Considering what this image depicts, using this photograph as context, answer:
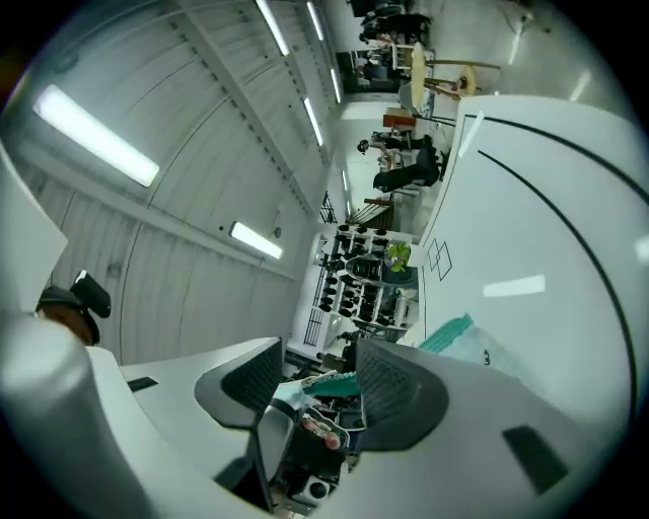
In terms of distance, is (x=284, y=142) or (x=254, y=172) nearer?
(x=254, y=172)

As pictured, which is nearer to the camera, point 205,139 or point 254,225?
point 205,139

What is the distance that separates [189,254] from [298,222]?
8.769 ft

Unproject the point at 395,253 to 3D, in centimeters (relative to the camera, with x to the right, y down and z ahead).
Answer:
(27.6, -3.6, 53.1)

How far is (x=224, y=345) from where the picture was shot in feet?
6.821

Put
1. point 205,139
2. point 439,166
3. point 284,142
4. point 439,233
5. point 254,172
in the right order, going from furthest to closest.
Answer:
point 284,142 → point 254,172 → point 439,166 → point 205,139 → point 439,233

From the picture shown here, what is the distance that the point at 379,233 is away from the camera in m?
3.048

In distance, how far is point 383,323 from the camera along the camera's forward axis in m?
2.718

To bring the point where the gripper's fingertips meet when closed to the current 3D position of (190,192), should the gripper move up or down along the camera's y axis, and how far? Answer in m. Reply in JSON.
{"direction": "up", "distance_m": 0.844}

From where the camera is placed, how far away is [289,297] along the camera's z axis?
381.3cm

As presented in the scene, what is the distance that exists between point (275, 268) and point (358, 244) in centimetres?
178.1

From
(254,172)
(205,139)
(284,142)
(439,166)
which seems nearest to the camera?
(205,139)

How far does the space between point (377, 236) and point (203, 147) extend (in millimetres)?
3214

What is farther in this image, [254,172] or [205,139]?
[254,172]

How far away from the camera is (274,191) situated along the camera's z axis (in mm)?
2666

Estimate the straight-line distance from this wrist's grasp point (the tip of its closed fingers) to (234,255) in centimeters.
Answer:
214.0

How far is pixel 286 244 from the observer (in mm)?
3415

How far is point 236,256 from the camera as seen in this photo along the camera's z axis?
1.940 metres

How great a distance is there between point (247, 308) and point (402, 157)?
14.830ft

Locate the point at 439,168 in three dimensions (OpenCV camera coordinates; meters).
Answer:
(1.521, -1.222, 1.490)

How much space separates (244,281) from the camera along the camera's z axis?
94.21 inches

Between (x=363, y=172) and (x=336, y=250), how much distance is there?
2.984 metres

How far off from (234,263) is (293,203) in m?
1.962

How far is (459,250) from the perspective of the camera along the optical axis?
29.2 cm

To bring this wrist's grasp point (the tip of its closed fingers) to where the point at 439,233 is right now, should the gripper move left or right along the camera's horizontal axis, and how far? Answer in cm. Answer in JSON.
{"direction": "right", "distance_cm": 38.4}

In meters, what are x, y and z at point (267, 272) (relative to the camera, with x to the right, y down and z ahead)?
(-1.063, 0.166, 2.929)

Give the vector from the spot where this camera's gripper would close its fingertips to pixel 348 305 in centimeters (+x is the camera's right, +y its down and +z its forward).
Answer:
(54.8, 78.0, 285.2)
